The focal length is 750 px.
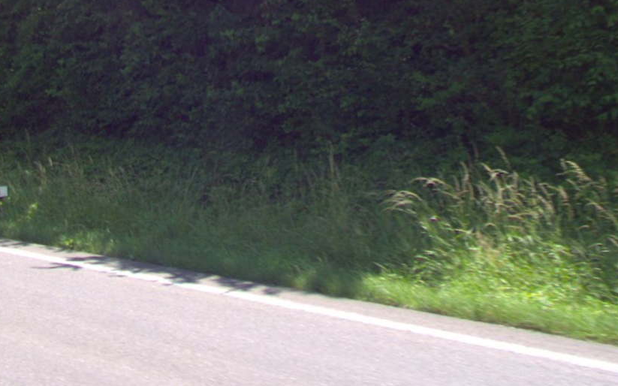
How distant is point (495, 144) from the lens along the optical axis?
33.0 feet

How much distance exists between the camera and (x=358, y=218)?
10.0 meters

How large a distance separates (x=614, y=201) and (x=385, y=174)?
9.55 ft

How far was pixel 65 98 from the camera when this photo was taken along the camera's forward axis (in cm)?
1435

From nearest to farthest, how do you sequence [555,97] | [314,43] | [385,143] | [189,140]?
[555,97], [385,143], [314,43], [189,140]

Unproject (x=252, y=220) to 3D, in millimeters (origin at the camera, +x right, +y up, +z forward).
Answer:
(-817, -379, 10814)

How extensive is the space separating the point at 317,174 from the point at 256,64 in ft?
6.28

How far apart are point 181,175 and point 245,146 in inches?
46.2

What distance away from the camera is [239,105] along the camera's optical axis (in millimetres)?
12276

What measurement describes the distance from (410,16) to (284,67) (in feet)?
6.79

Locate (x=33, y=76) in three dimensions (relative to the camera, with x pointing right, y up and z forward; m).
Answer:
(-6.06, 2.46, 15.72)

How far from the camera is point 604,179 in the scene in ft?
31.3

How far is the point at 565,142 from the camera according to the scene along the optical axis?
1046 centimetres

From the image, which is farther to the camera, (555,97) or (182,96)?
(182,96)

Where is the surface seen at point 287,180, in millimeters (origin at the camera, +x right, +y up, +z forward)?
(-339, 186, 11328)

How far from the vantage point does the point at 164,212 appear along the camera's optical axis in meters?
11.1

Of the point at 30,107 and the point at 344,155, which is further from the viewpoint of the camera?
the point at 30,107

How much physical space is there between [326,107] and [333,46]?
91 centimetres

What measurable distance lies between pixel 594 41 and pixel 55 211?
24.0ft

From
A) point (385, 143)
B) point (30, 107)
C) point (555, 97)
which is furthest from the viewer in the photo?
point (30, 107)

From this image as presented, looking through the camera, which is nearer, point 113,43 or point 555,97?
point 555,97

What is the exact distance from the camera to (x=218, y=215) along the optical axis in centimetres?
1110

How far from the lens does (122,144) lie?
561 inches
